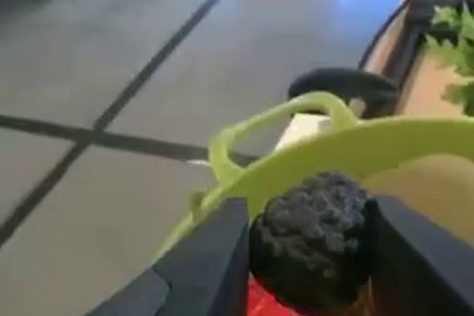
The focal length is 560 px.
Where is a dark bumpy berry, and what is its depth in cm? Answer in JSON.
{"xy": [308, 232], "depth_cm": 9.9}
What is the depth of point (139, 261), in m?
1.540
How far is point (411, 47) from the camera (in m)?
0.552
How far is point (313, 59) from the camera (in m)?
2.079
